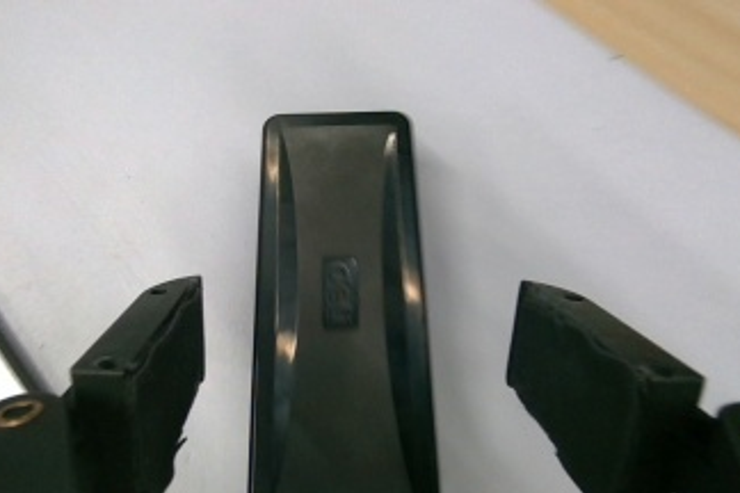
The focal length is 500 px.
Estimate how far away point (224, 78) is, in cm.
20.0
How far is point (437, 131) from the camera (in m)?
0.19
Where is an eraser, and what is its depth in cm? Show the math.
Location: (343, 311)
Opposite edges: (256, 318), (423, 318)
Size in pixels = 423 - 256 = 167 px
Actual size ~ 4.7 cm
Distance from the camera = focal length * actual size / size in pixels = 500 * 4.7 / 167 = 14.1 cm
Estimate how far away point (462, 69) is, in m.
0.19
